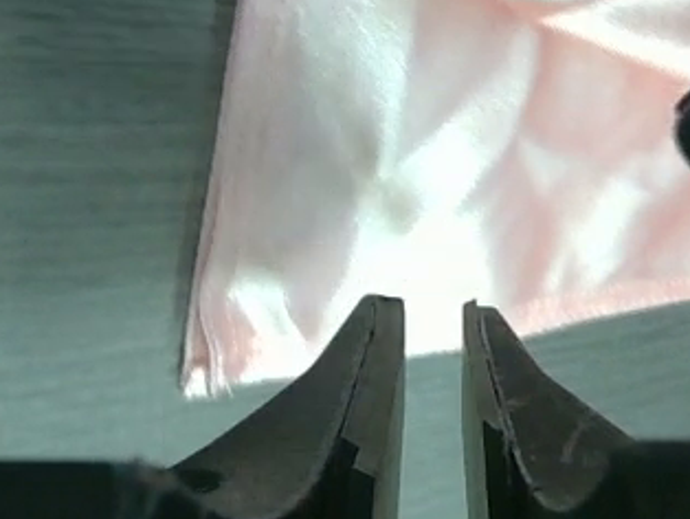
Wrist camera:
By my estimate, the spot at pixel 165,341 is 16 cm from the camera.
By my estimate, the spot at pixel 275,179 is 15 cm from the camera.
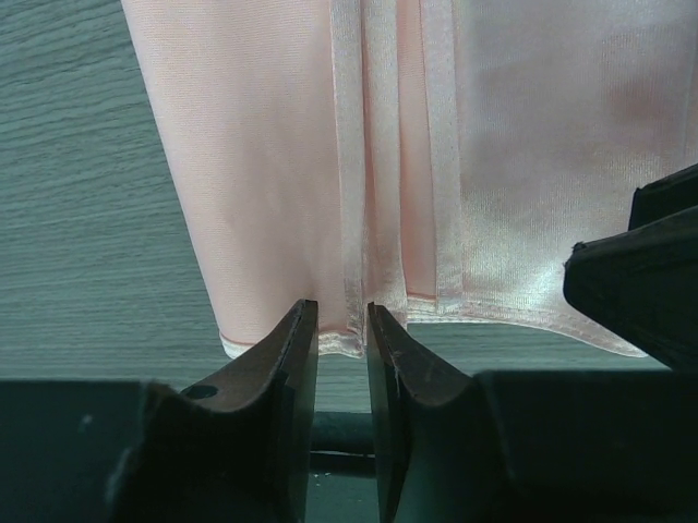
By my estimate, the spot at pixel 165,86 is 13 cm from the camera.
By my estimate, the spot at pixel 404,433 is 6 cm from the camera.
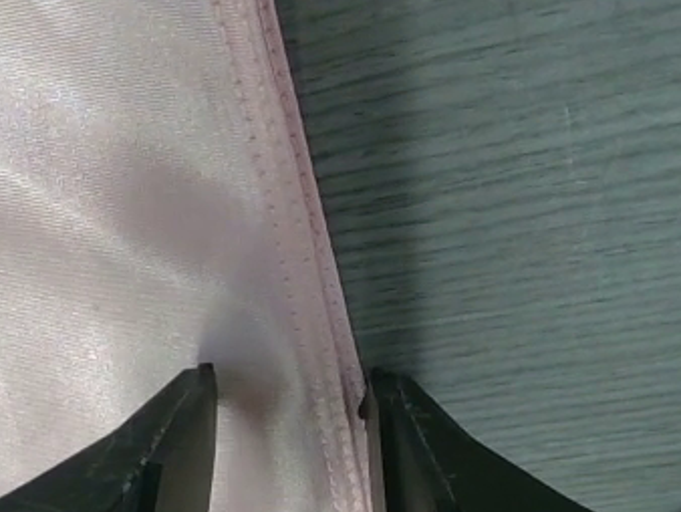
By my estimate, the spot at pixel 530,190 is 14 cm from the camera.
By my estimate, the spot at pixel 196,99 is 13 cm from the camera.
